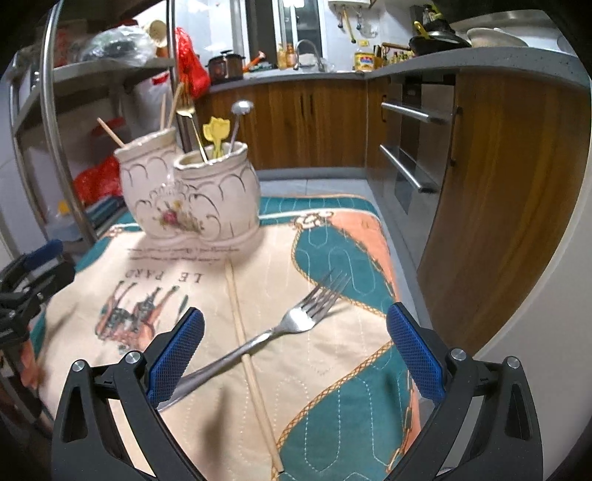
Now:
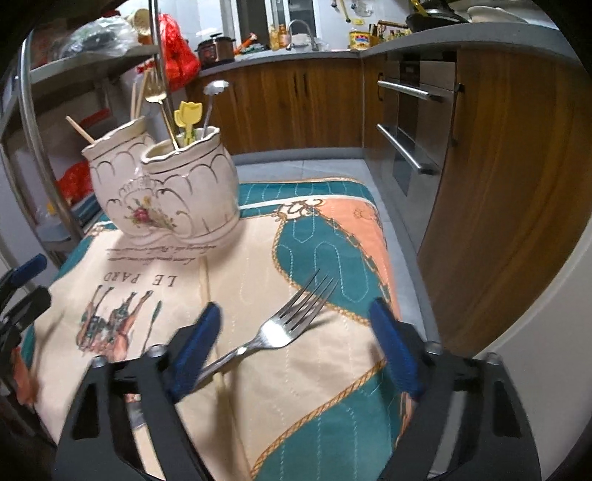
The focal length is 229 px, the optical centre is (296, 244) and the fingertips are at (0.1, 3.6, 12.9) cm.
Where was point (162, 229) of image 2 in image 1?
[187, 232]
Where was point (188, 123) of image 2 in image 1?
[217, 137]
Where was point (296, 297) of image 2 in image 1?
[314, 291]
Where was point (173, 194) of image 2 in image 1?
[206, 199]
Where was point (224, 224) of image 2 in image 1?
[247, 230]
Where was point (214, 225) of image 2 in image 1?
[239, 230]
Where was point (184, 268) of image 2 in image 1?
[210, 267]
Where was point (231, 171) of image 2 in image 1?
[256, 184]
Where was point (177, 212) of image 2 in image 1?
[207, 216]
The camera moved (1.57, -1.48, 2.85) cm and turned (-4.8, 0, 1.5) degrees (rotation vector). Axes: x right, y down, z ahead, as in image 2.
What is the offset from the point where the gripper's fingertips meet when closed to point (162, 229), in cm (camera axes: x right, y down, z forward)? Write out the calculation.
Same point in image 1: (187, 232)
Lens distortion: too large to triangulate
Depth by eye ≈ 21.5 cm
Right of the camera ≈ -14.5 cm
Down from the camera ≈ -1.6 cm
From the fingertips = (right, down, depth) − fingertips = (-14.5, -1.6, 21.5) − (0.1, 3.6, 12.9) = (-14.6, -5.2, 8.6) cm
Would closing now pinch that exact spot? no
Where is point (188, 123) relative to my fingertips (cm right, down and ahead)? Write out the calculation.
Same point in image 1: (217, 137)
Lens distortion: too large to triangulate
Depth by eye ≈ 18.6 cm
Right of the camera ≈ -10.8 cm
Down from the camera ≈ -12.1 cm
From the fingertips = (right, down, depth) − fingertips = (-10.8, -12.1, 18.6) − (0.1, 3.6, 12.9) = (-10.9, -15.7, 5.7) cm
Would closing now pinch that exact spot? no
